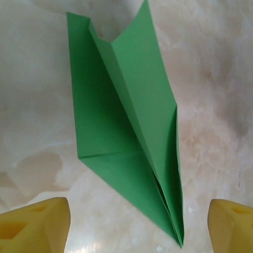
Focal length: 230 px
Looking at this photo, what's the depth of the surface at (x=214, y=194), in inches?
10.1
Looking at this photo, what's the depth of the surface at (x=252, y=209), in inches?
3.1
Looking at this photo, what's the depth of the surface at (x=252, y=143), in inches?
13.1
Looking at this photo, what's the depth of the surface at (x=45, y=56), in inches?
5.5
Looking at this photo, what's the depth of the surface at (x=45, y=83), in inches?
5.5
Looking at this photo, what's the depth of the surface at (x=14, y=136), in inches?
5.0
